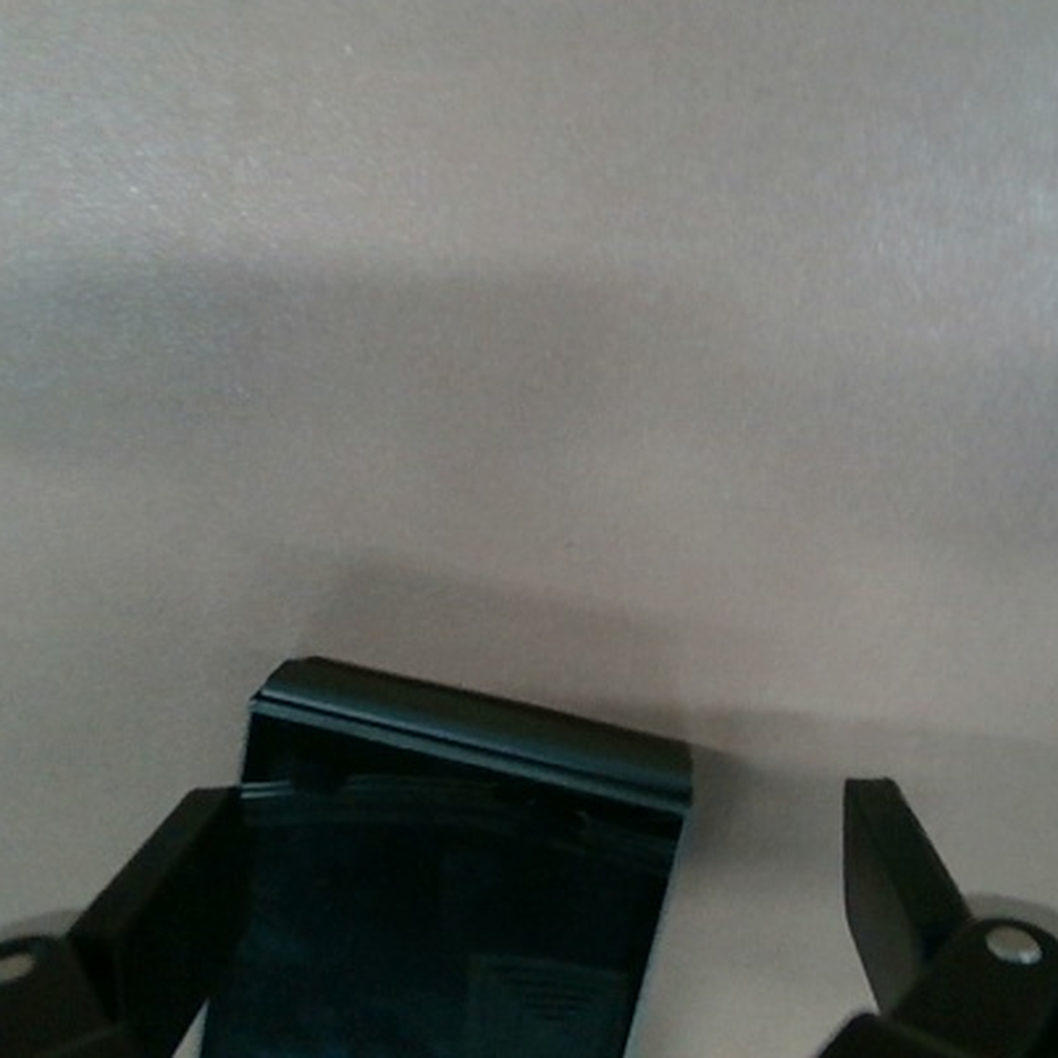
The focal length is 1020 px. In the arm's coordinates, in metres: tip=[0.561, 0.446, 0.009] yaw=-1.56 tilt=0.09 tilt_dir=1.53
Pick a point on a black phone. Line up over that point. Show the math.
Black phone: at (465, 901)
Where the gripper would land: (546, 801)
Offset right in the picture ≈ -0.011 m
Offset up in the picture ≈ -0.010 m
Picture right, in the arm's axes = (cos(yaw), sin(yaw)) = (cos(-1.56), sin(-1.56)) = (0.011, -1.000)
Picture up, in the arm's axes = (-sin(yaw), cos(yaw)) = (1.000, 0.011)
Move = offset right × picture right + offset up × picture up = -0.011 × (0.011, -1.000) + (-0.010) × (1.000, 0.011) = (-0.010, 0.011) m
Goal = tip + move = (0.561, 0.446) + (-0.010, 0.011) = (0.551, 0.457) m
Distance to move = √((-0.010)² + 0.011²) = 0.015 m
Lined up already (within 0.02 m)? 0.015 < 0.02, so yes
